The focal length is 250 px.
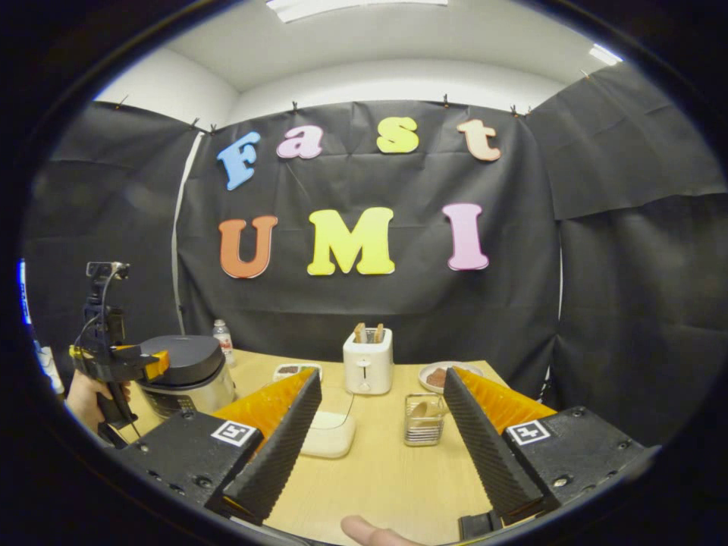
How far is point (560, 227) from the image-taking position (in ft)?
2.659

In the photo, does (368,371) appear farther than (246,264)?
No

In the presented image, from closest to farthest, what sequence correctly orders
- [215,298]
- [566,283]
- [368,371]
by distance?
[368,371] → [566,283] → [215,298]

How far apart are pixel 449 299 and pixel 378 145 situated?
85.9cm

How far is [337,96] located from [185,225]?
3.807 feet

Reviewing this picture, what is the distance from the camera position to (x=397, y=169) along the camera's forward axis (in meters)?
0.992

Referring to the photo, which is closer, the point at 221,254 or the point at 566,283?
the point at 566,283

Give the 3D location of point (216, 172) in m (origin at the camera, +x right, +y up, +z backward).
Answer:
(-0.768, 0.586, -0.985)

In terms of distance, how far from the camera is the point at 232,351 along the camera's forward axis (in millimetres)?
739

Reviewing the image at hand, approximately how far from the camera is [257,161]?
1.007 meters

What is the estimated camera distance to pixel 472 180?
92.9 centimetres

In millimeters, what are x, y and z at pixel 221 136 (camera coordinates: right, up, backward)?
(-809, 860, -980)

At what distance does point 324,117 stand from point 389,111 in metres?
0.341

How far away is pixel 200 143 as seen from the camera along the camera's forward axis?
0.959 metres

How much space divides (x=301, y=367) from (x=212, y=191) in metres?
1.015

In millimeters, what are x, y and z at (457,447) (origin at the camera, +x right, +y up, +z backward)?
(177, -389, -332)

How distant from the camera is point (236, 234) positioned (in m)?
0.993

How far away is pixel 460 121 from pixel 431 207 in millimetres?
618

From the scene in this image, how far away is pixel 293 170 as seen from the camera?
1.024 metres

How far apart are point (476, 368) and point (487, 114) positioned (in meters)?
1.408

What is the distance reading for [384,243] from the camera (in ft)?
3.203

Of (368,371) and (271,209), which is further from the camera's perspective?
(271,209)

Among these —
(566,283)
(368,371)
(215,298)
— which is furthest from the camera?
(215,298)
